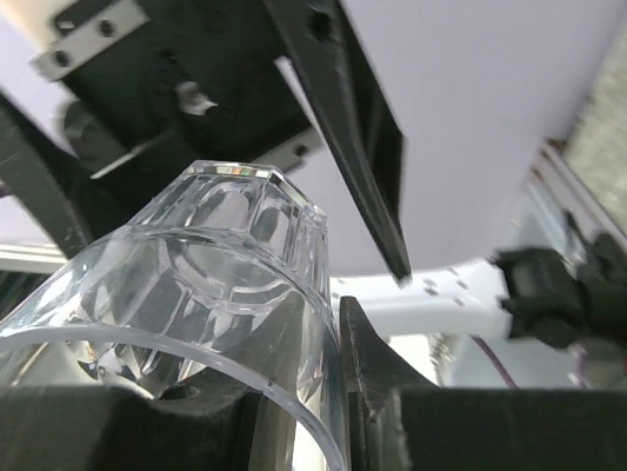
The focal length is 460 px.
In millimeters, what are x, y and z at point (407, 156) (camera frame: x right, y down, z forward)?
(138, -116, 675)

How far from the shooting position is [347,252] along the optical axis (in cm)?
78.9

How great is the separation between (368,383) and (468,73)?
606mm

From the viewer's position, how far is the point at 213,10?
0.16 metres

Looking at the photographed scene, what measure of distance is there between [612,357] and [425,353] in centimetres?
64.9

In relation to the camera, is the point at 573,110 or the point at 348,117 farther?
the point at 573,110

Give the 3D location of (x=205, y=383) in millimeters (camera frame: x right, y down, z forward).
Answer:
(-18, 25, 79)

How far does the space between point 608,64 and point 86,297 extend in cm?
63.9

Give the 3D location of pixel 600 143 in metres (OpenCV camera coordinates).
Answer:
(0.342, -0.110, 0.533)

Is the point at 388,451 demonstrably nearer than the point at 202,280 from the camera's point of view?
Yes

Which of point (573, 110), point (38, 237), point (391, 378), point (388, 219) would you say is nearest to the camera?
point (391, 378)

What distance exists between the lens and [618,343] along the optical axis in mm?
432

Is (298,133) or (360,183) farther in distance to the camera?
(298,133)

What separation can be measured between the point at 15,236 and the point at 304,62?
0.80 m

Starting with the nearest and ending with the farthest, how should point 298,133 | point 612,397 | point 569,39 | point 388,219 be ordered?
point 612,397 < point 388,219 < point 298,133 < point 569,39

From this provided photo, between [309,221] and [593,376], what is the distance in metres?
0.49

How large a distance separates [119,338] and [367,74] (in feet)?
0.46

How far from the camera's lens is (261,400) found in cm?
7.2

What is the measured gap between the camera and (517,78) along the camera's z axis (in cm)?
60.0

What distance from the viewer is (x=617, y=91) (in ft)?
1.68

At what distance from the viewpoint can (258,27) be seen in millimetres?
169

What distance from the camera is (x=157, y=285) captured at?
0.09 meters

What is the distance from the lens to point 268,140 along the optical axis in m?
0.21
